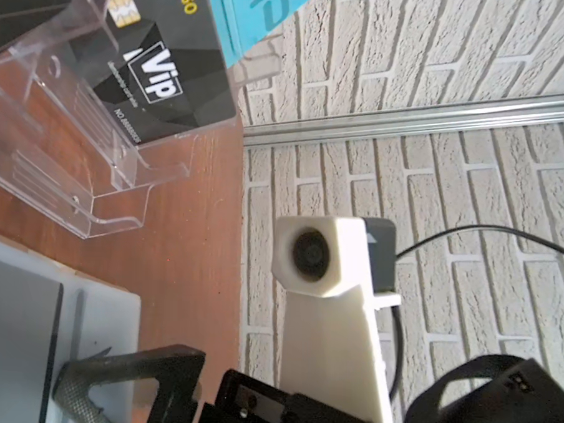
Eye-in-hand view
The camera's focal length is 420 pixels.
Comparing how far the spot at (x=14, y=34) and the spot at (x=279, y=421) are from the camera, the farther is the spot at (x=279, y=421).
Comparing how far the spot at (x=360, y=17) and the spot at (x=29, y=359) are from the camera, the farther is the spot at (x=360, y=17).
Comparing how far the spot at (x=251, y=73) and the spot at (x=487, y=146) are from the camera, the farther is the spot at (x=487, y=146).
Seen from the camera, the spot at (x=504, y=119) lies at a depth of 884 millimetres.
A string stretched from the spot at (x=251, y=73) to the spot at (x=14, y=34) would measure 673 millimetres.
